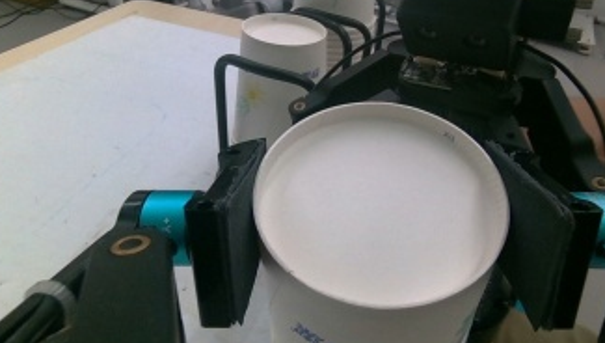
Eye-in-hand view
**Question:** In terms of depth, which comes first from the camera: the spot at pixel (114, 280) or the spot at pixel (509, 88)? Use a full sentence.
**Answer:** Of the two, the spot at pixel (114, 280) and the spot at pixel (509, 88), the one nearest the camera is the spot at pixel (114, 280).

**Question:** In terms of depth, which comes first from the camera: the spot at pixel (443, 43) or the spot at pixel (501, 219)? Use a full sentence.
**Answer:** Of the two, the spot at pixel (443, 43) and the spot at pixel (501, 219), the one nearest the camera is the spot at pixel (501, 219).

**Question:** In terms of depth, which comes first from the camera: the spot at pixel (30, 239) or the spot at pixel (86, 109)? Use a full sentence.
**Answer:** Of the two, the spot at pixel (30, 239) and the spot at pixel (86, 109), the one nearest the camera is the spot at pixel (30, 239).

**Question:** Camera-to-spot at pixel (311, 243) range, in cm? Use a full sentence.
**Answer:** In this image, the depth of the spot at pixel (311, 243) is roughly 8 centimeters.

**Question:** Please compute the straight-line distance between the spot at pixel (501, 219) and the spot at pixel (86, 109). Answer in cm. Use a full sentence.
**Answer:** In the real scene, the spot at pixel (501, 219) and the spot at pixel (86, 109) are separated by 43 centimeters, point to point.

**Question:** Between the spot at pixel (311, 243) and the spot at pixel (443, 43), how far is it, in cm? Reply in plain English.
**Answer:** Straight-line distance, the spot at pixel (443, 43) to the spot at pixel (311, 243): 11 centimeters.

